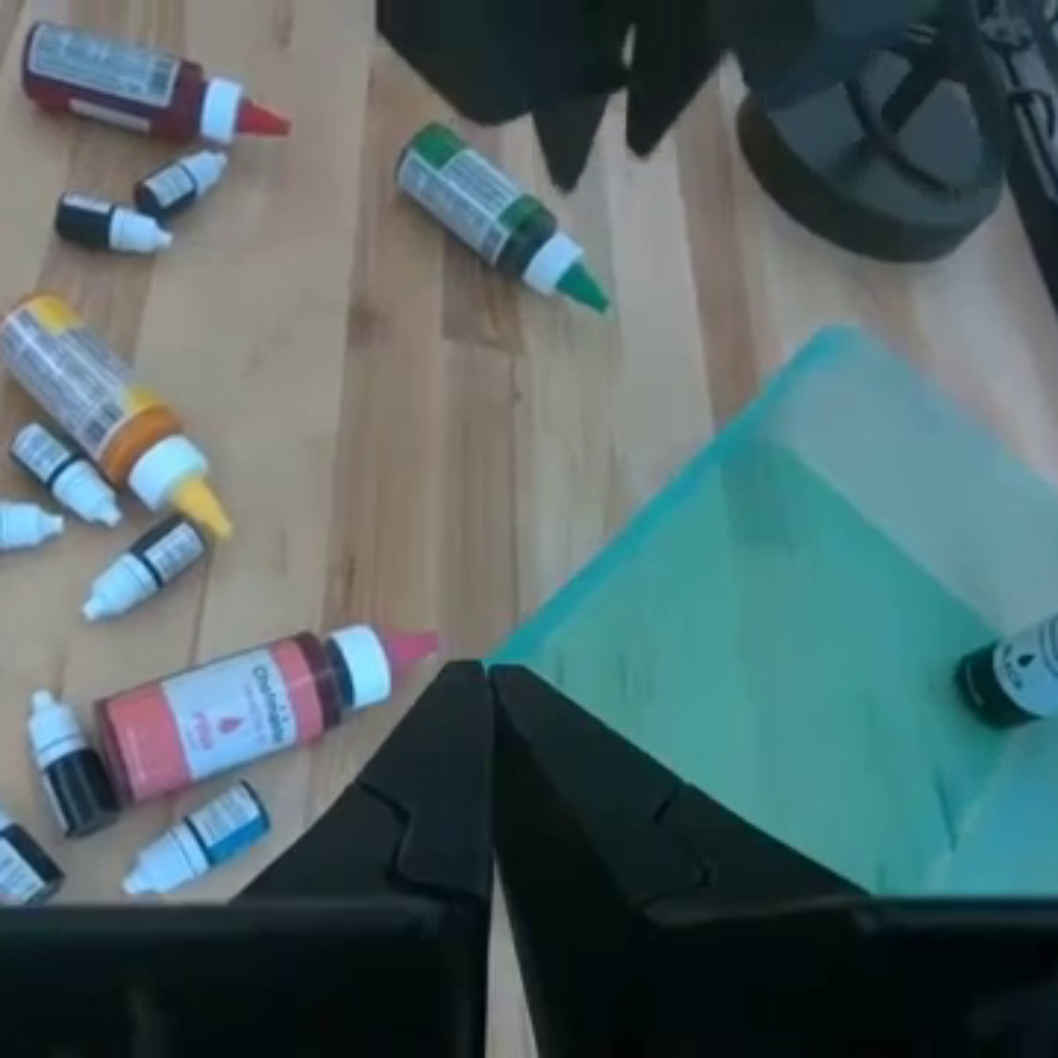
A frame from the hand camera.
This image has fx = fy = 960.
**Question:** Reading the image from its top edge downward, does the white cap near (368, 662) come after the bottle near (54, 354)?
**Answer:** yes

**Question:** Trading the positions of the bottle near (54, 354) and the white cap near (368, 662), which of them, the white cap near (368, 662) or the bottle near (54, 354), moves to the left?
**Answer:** the white cap

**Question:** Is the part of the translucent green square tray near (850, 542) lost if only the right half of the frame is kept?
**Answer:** no

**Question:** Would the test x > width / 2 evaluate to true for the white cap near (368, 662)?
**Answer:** no

